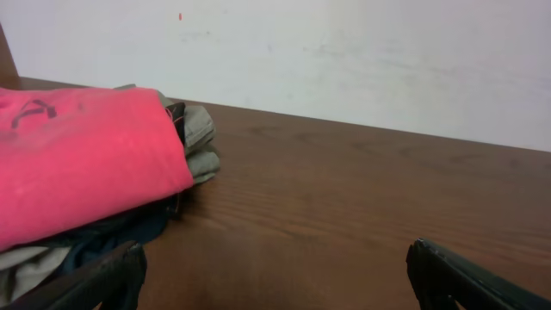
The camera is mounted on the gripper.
Input: Looking at the gripper, is the fabric near <90, 164> off to its left or its right? Reply in plain English.
Output: For the fabric near <90, 164>, it's left.
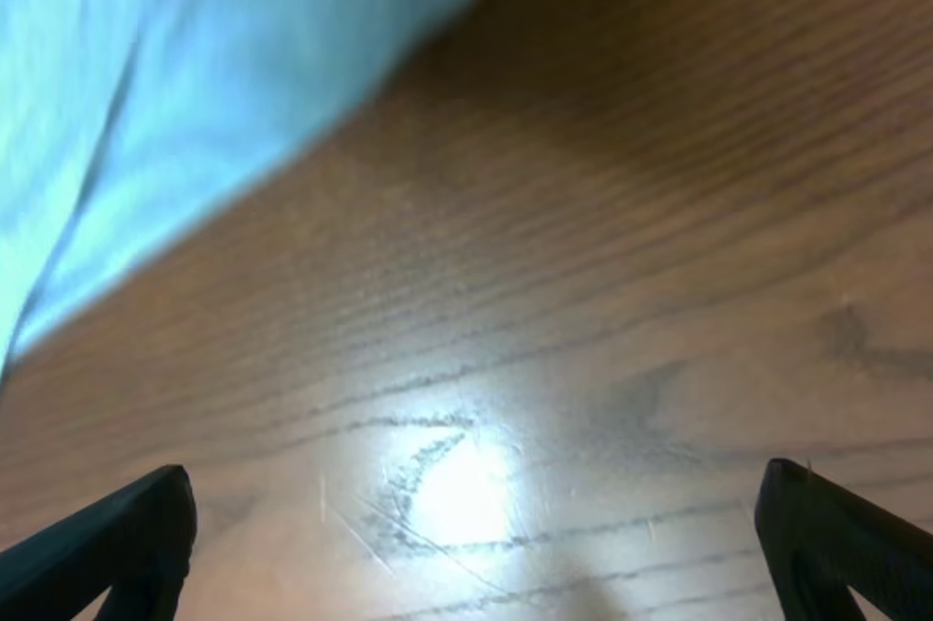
Input: Looking at the gripper, is the blue fabric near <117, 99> off to its left or its right? Reply in plain English.
Output: For the blue fabric, it's left.
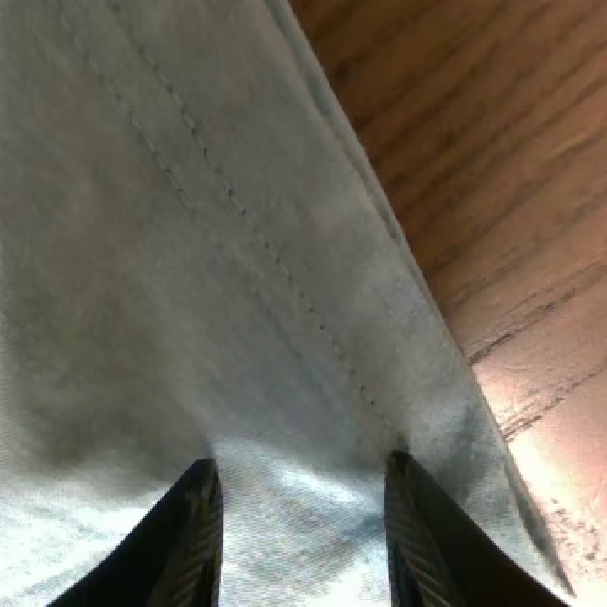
Input: Looking at the gripper, is the thin fabric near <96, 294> off to its left or its right? Reply in plain English.
Output: For the thin fabric, it's left.
